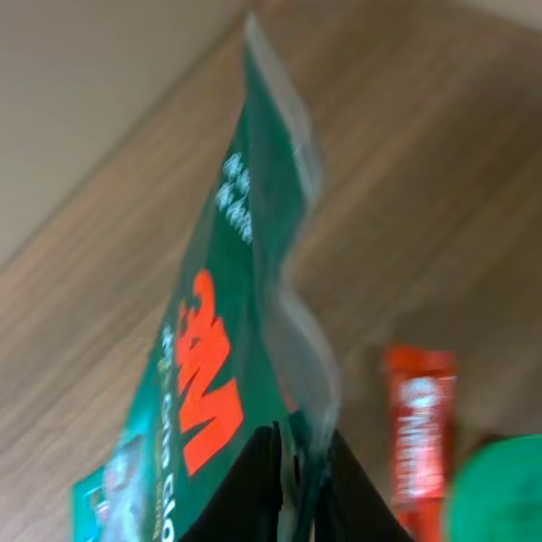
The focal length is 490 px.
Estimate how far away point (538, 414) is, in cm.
24.2
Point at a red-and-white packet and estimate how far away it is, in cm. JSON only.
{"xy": [423, 371], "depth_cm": 25.8}
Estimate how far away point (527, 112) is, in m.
0.306
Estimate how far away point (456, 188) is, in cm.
30.0
